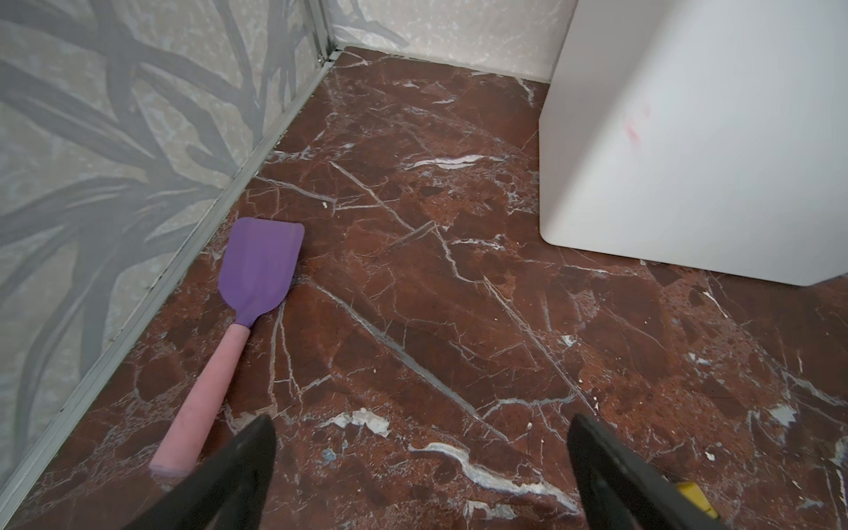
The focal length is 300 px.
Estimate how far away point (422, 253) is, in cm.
30.9
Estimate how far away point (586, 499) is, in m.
0.086
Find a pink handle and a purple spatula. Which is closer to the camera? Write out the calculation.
Pink handle: pixel (175, 459), depth ≈ 20.0 cm
Purple spatula: pixel (263, 247), depth ≈ 28.6 cm
Compare the depths: 20.0 < 28.6
Answer: pink handle
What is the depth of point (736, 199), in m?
0.212
